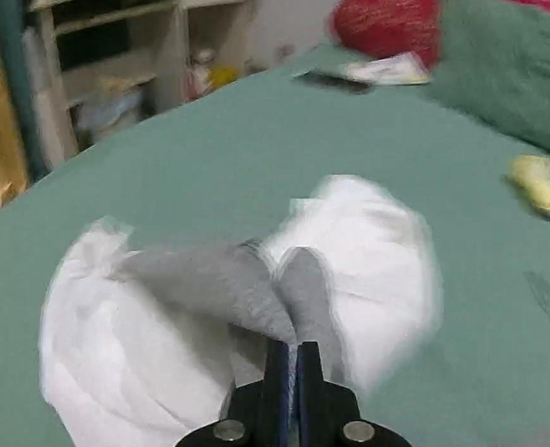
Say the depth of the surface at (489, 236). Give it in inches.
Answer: approximately 17.0 in
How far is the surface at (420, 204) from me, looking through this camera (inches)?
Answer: approximately 18.9 in
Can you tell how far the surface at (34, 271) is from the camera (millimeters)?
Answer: approximately 371 mm
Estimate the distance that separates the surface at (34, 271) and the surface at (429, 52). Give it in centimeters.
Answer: approximately 95.7 cm
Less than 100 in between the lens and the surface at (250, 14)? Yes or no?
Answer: yes
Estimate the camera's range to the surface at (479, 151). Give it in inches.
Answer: approximately 24.4 in
